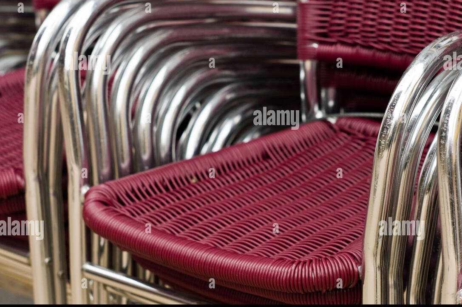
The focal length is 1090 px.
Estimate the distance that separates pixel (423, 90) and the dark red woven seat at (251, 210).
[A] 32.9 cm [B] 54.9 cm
A
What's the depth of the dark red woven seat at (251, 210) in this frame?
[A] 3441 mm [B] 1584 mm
B
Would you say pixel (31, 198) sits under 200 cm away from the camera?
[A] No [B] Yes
B
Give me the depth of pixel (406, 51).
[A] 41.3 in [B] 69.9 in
B
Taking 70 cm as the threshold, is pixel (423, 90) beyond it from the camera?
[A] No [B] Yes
B
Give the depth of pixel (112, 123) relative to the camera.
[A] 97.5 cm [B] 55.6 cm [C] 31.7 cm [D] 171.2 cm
D
